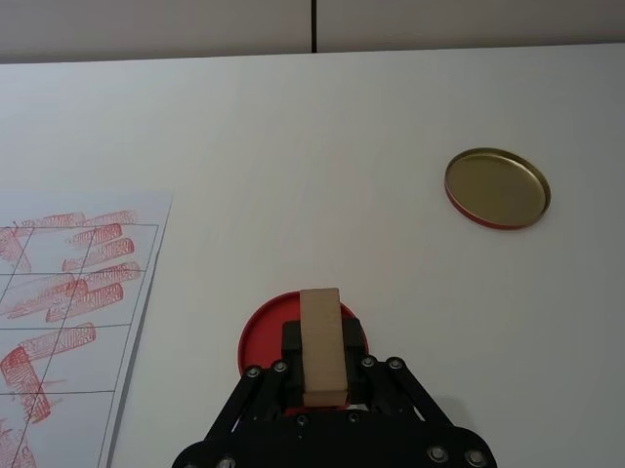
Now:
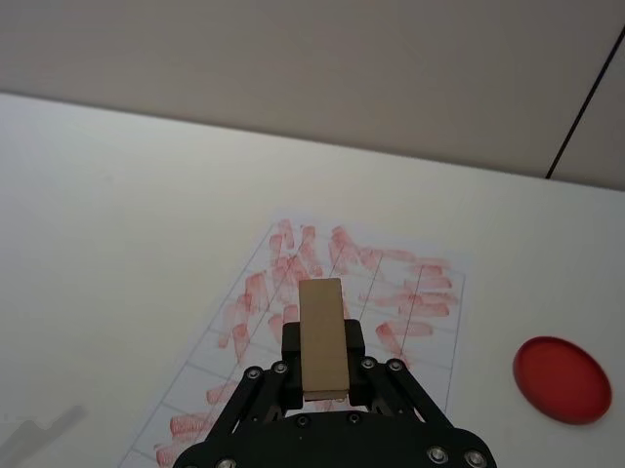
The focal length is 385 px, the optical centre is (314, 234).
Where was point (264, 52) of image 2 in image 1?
out of view
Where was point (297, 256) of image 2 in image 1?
out of view
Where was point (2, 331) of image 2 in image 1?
out of view
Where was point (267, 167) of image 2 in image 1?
out of view
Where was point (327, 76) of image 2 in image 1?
out of view
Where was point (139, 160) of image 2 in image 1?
out of view
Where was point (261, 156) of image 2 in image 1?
out of view
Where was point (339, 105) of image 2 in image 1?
out of view
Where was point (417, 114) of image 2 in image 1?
out of view
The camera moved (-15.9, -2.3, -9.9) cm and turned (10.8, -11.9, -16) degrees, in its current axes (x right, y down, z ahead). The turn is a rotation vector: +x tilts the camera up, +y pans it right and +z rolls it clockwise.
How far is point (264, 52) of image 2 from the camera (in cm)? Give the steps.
Match in image 1: out of view, so can't triangulate
Estimated depth: about 45.4 cm
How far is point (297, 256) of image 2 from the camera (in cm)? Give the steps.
Match in image 1: out of view, so can't triangulate
Estimated depth: about 39.1 cm
